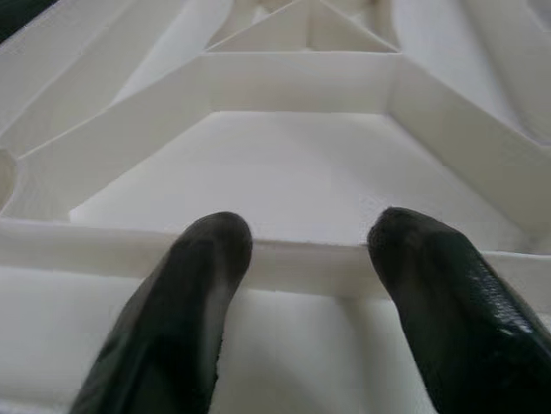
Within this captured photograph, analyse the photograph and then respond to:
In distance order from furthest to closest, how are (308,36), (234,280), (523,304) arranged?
(308,36), (234,280), (523,304)

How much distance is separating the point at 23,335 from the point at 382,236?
0.11 meters

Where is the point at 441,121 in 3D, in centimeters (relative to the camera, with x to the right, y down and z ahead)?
(7.3, -3.7, 15.4)

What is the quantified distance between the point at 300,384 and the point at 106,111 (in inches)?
5.14

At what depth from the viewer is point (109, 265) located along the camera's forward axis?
118 millimetres

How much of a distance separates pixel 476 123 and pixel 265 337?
4.56 inches

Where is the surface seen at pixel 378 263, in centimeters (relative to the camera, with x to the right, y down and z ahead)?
(2.7, 1.5, 9.3)

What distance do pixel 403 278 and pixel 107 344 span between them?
62mm

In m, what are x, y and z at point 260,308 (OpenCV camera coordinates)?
(-0.005, 0.033, 0.115)

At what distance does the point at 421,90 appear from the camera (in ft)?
0.52

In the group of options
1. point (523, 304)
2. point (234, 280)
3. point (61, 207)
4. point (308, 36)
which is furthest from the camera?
point (308, 36)

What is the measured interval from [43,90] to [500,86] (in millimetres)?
218

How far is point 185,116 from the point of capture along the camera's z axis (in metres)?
0.18

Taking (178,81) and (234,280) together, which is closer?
(234,280)

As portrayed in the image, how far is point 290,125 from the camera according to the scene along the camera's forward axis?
0.17 metres

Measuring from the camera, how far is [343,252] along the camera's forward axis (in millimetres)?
98

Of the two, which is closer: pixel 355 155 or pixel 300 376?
pixel 300 376

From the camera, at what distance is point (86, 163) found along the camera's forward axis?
150 mm

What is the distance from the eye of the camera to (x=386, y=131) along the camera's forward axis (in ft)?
0.56

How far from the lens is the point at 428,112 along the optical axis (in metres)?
0.16

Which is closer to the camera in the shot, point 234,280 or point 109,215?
point 234,280

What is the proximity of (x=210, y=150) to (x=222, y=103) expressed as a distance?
3.2cm

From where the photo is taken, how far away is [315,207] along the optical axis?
0.14m
